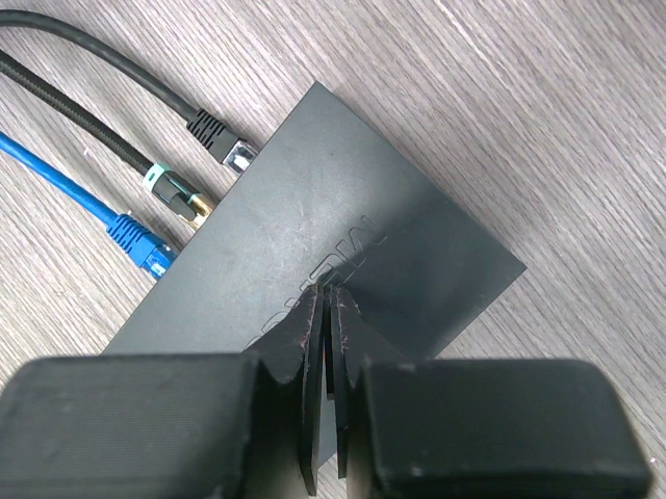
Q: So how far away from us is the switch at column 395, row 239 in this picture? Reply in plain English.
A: 0.146 meters or so.
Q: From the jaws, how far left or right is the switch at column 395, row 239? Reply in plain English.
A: Roughly 0.025 meters to the right for the switch at column 395, row 239.
